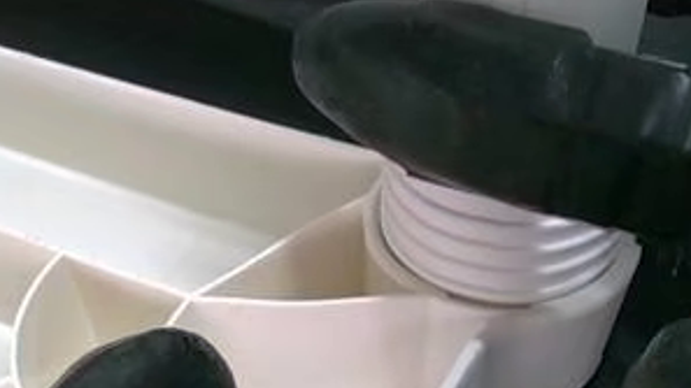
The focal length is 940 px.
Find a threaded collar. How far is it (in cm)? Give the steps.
Position in the image: (496, 242)
Endpoints: (381, 219), (594, 280)
Size in pixels = √((594 - 381)² + (280 - 219)²) = 222 px
Actual size ≈ 3.8 cm
Distance = focal length · actual size / size in pixels = 940 · 3.8 / 222 = 16.1 cm
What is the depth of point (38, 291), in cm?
17.1
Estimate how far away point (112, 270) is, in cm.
17.3
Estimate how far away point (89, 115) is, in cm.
21.4
